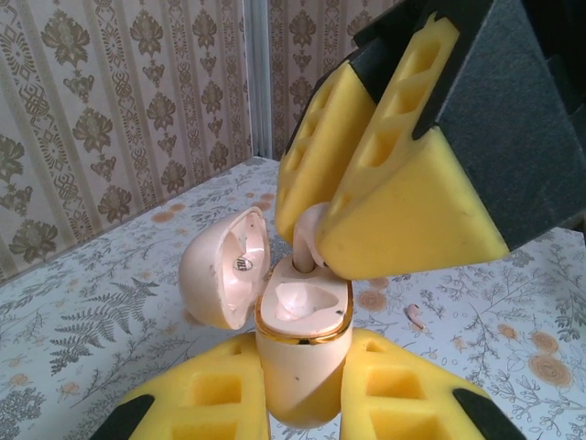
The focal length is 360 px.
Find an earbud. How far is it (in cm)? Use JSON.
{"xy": [311, 240], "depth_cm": 8.9}
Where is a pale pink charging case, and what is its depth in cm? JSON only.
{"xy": [298, 367], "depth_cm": 7.1}
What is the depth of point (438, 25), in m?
0.081
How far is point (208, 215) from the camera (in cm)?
65.8
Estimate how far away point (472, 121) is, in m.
0.068
